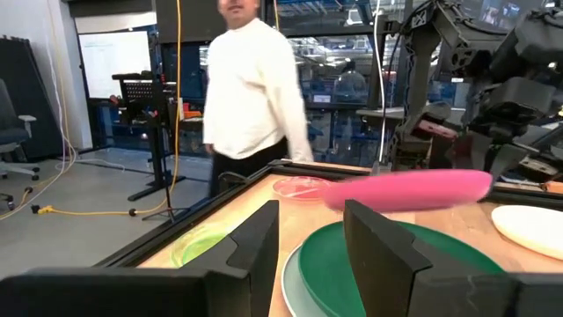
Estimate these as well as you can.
Relative to the camera, the point at x=98, y=193 sits at a depth of 9 feet.
The point at x=157, y=106 lies at roughly 7 feet from the camera.
The z-distance from the camera to the point at x=139, y=206 is 8 feet.
From where the picture was taken, the point at x=47, y=180 is about 10 feet away.
The distance from the point at x=98, y=193 to the point at x=261, y=304 is 10 feet.
